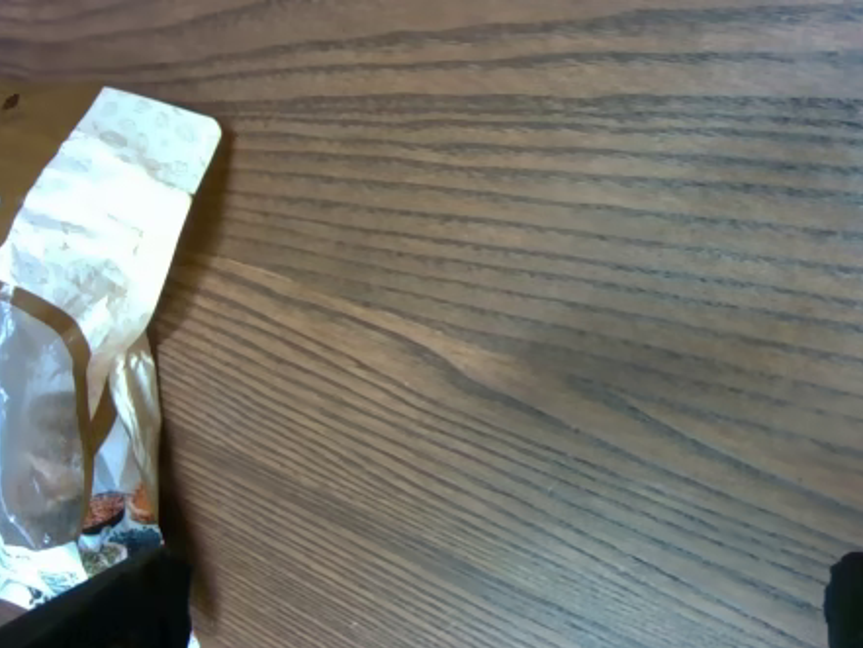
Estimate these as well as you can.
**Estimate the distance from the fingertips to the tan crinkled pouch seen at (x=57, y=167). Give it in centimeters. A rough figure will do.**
21 centimetres

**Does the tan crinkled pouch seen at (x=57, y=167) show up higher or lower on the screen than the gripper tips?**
higher

